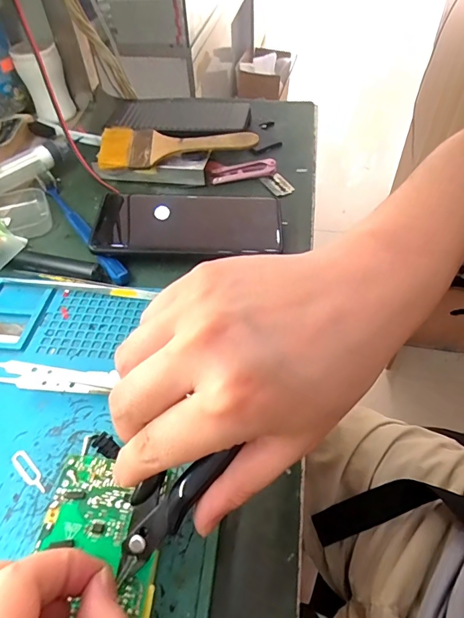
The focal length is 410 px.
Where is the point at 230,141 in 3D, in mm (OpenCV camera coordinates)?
(-1, -173, 422)

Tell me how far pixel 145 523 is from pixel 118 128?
0.40 m

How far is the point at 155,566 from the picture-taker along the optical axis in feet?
0.69

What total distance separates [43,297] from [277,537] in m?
0.25

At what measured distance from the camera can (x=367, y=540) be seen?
0.42 metres

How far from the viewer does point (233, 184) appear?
1.389ft

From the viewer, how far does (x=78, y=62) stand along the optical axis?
20.46 inches

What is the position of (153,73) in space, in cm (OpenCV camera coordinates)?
(-19.4, -57.9, 100.1)

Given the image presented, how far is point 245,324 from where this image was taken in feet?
0.48

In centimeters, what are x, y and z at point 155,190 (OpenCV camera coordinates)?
(-8.3, -12.7, 43.8)

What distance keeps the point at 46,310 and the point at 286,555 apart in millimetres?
246

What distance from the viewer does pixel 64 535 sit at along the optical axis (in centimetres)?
19.4

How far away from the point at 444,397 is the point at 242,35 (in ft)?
5.97

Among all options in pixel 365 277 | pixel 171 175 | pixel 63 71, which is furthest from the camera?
pixel 63 71

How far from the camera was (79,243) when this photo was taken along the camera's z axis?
0.38 m

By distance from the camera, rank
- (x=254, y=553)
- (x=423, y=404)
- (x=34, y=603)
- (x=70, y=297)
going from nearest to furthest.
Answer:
(x=34, y=603), (x=254, y=553), (x=70, y=297), (x=423, y=404)

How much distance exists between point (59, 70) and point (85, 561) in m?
0.55

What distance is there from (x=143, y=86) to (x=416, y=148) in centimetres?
69.0

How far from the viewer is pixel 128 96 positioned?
1.875 feet

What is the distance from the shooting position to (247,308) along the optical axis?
0.15 metres

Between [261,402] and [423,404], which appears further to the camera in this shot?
[423,404]

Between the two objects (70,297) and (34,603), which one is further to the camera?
(70,297)

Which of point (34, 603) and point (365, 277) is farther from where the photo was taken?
point (365, 277)
